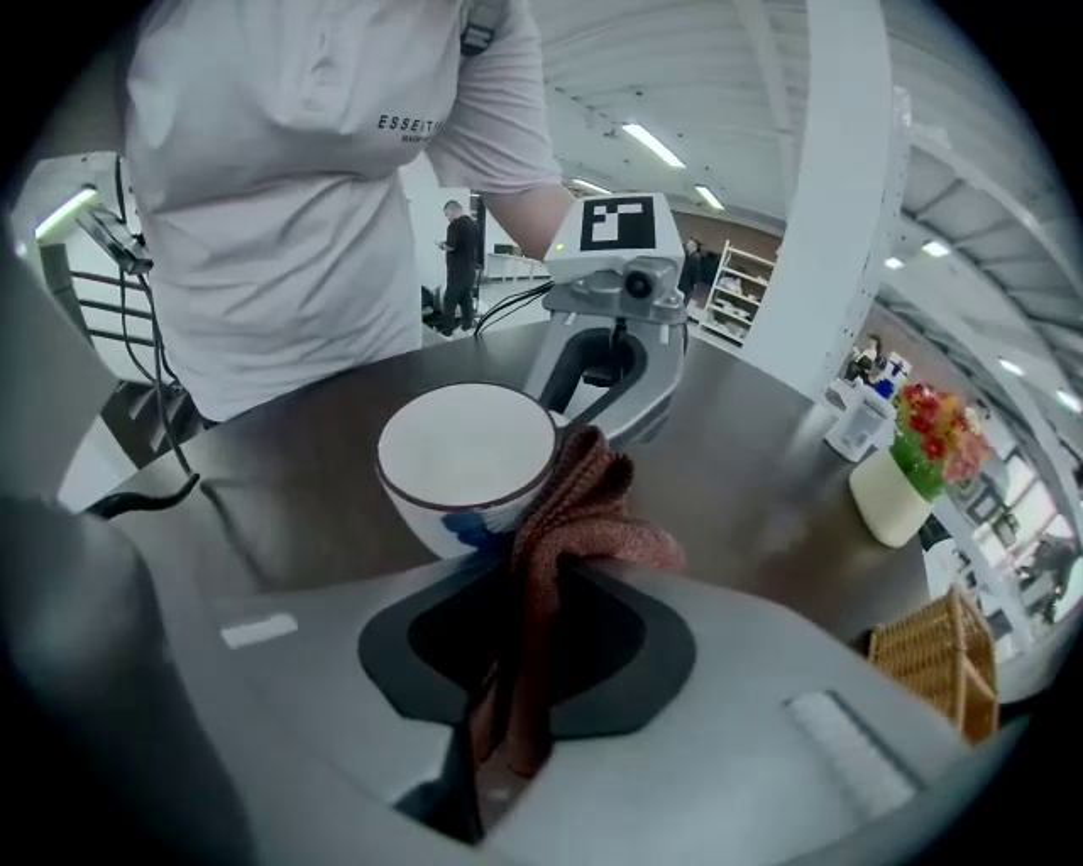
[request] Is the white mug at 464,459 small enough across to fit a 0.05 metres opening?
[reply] no
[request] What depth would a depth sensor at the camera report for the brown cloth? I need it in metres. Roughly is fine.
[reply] Somewhere near 0.08 metres.
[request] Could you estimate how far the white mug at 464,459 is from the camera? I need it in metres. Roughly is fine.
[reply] Somewhere near 0.08 metres.
